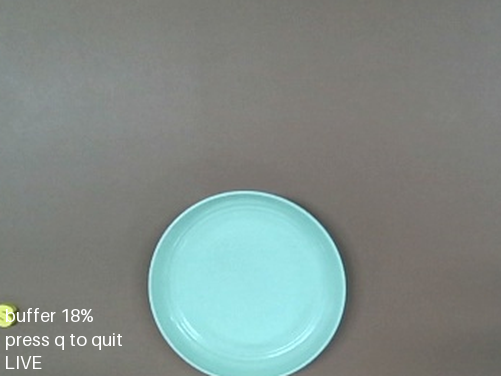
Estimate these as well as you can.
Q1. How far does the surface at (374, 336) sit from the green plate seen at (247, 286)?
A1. 14.3 cm

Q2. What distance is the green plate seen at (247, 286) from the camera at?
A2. 57.3 cm

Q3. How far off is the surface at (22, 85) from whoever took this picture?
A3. 59.5 cm

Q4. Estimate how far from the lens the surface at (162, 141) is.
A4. 58.1 cm

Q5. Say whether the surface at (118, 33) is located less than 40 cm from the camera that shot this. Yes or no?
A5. No

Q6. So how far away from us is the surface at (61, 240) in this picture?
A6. 60.0 cm

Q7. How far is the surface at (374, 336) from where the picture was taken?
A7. 56.5 cm

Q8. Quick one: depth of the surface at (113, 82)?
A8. 58.3 cm

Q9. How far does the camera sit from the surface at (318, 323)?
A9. 55.9 cm

